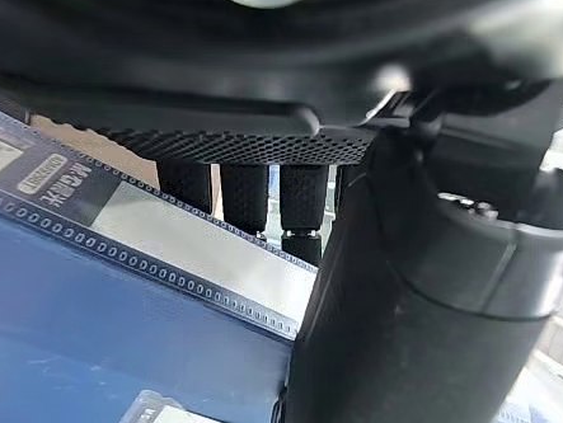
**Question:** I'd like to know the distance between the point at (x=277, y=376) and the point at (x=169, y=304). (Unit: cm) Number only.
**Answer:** 3.6

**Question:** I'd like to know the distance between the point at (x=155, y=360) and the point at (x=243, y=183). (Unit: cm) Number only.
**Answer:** 6.3

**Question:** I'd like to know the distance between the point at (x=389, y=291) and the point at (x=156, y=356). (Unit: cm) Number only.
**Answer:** 7.2

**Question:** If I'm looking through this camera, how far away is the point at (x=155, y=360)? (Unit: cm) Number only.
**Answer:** 10.6

